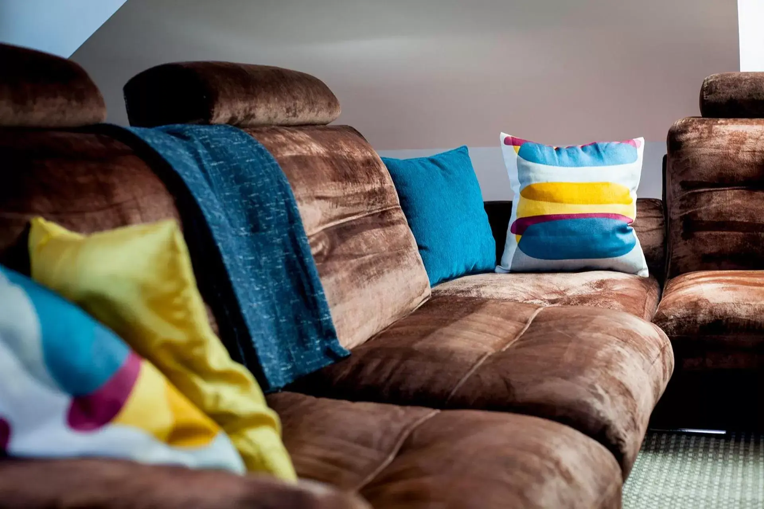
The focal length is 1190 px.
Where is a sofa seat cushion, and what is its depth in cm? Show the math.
Pixel: (515, 365)
Opposite edges: (301, 380), (668, 374)
Apparent size = √((668 - 301)² + (380 - 374)²) = 367 px
Physical size ≈ 70.4 cm
Depth = focal length × physical size / apparent size = 1190 × 70.4 / 367 = 228.3 cm
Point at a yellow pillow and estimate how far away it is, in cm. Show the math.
Pixel: (162, 323)
Opposite edges: (40, 217), (295, 478)
Apparent size = √((295 - 40)² + (478 - 217)²) = 365 px
Physical size ≈ 51.8 cm
Depth = focal length × physical size / apparent size = 1190 × 51.8 / 365 = 168.9 cm
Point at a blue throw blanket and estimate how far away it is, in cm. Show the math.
Pixel: (244, 246)
Opposite edges: (182, 125), (308, 372)
Apparent size = √((308 - 182)² + (372 - 125)²) = 277 px
Physical size ≈ 52.1 cm
Depth = focal length × physical size / apparent size = 1190 × 52.1 / 277 = 223.8 cm
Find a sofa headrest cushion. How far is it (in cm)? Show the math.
Pixel: (229, 95)
Opposite edges: (124, 92), (338, 101)
Apparent size = √((338 - 124)² + (101 - 92)²) = 214 px
Physical size ≈ 44.1 cm
Depth = focal length × physical size / apparent size = 1190 × 44.1 / 214 = 245.2 cm
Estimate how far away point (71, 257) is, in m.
1.69
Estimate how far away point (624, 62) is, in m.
4.23
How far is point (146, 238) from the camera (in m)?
1.69
